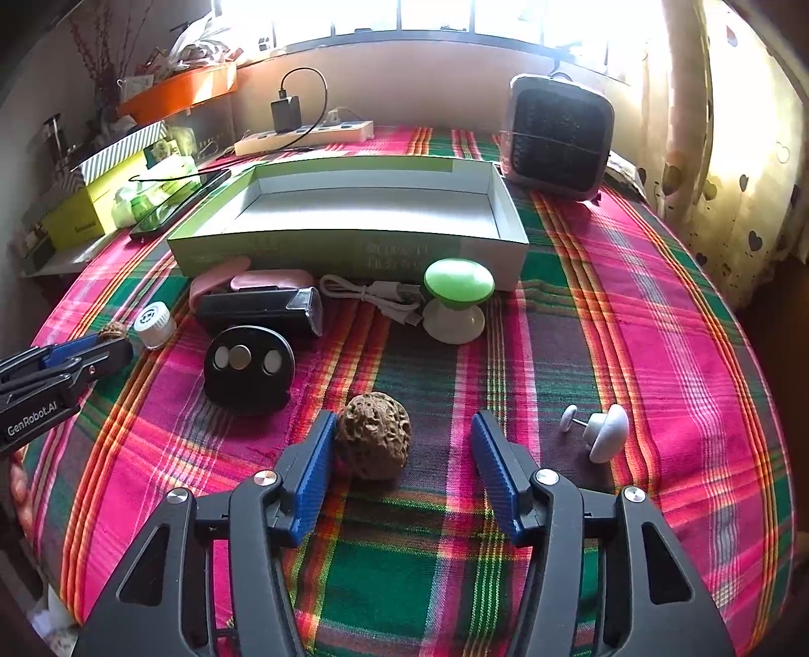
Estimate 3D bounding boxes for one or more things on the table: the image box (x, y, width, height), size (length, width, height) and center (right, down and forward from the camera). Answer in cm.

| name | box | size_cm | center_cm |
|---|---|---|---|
| white mushroom-shaped knob | [560, 404, 69, 59] | [3.0, 1.7, 2.4] | [8.0, 4.2, 10.8] |
| brown walnut | [335, 392, 76, 88] | [2.7, 2.5, 2.5] | [-1.1, 4.1, 10.8] |
| black oval case | [204, 325, 91, 90] | [4.5, 3.4, 2.7] | [-7.0, 1.9, 12.6] |
| green and white knob | [423, 258, 72, 87] | [3.1, 2.6, 3.0] | [2.5, -1.2, 15.3] |

